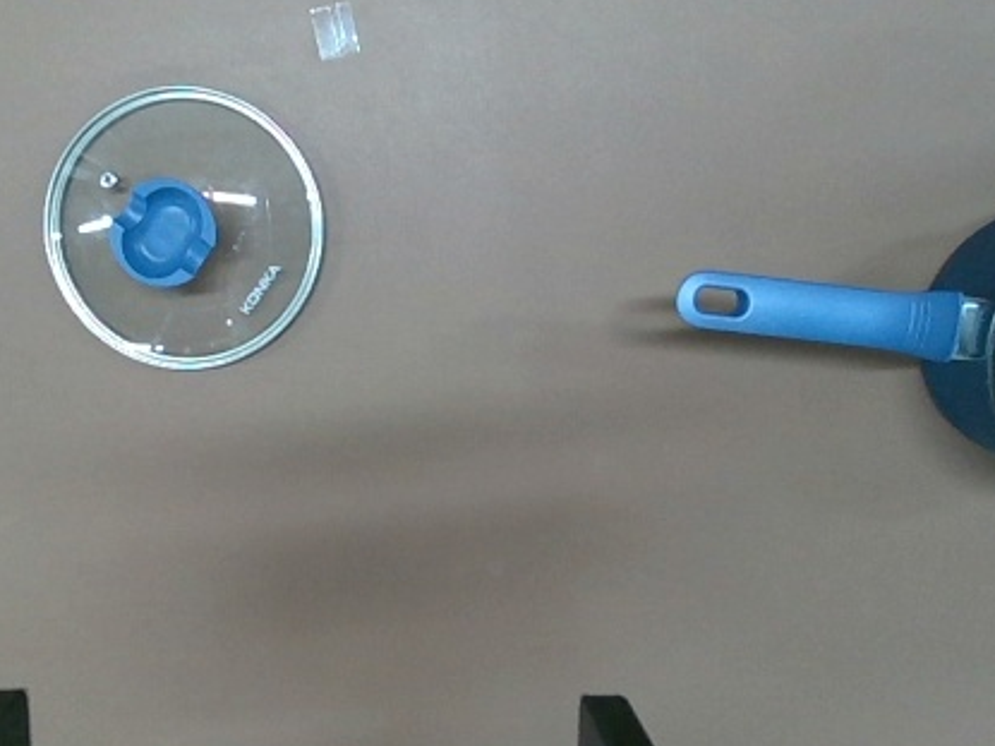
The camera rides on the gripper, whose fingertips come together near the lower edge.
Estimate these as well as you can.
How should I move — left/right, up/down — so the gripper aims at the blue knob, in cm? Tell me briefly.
The move is 10.5 centimetres left and 10.3 centimetres up.
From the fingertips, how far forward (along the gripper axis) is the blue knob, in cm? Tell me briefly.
Roughly 37.1 centimetres.
